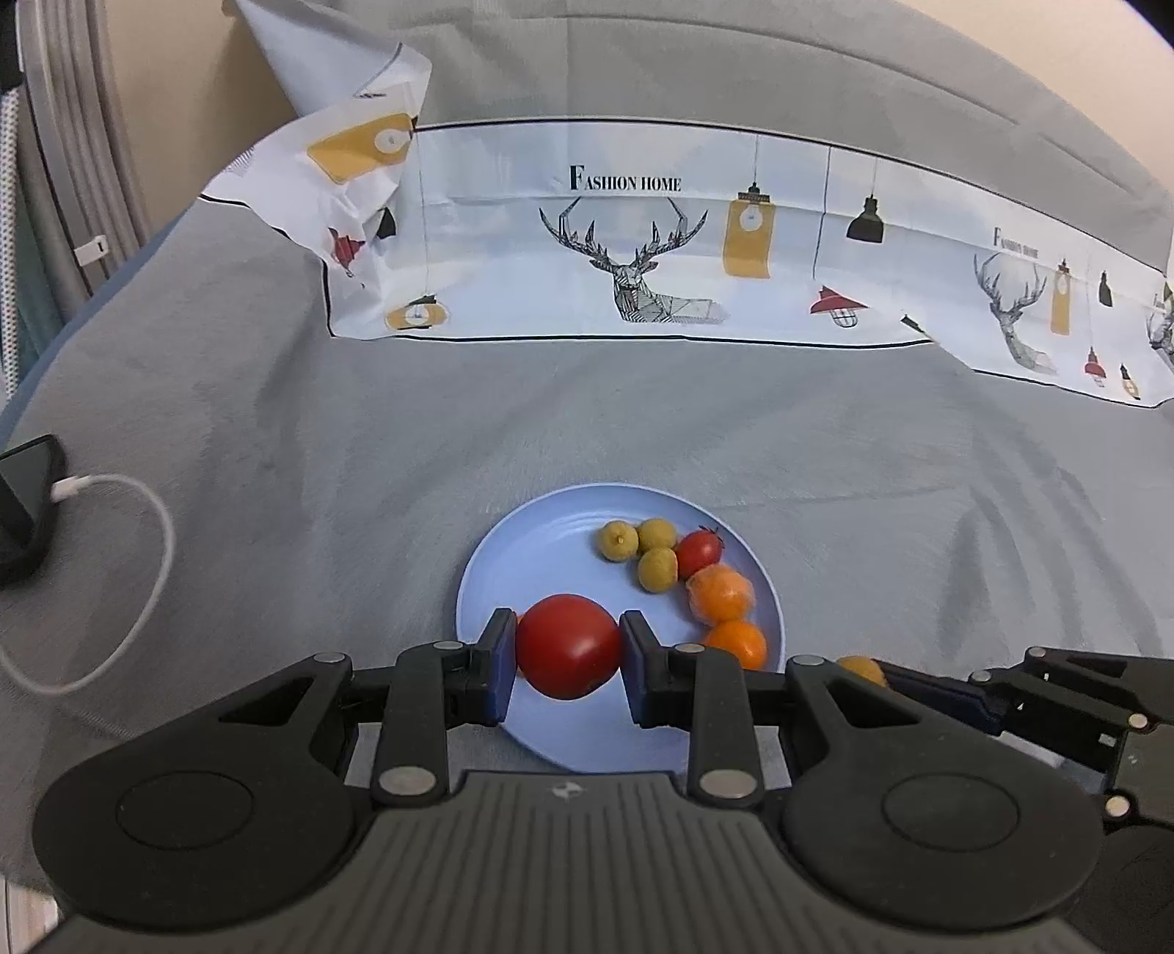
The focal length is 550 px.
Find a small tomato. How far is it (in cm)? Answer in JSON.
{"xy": [698, 551], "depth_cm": 33.8}
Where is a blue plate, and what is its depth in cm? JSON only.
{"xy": [529, 542], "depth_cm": 34.9}
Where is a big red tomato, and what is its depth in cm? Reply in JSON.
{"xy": [569, 646], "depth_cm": 12.9}
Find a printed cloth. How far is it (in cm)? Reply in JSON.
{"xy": [661, 256], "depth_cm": 59.4}
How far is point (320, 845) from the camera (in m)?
0.045
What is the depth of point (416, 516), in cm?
36.3
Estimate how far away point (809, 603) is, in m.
0.345
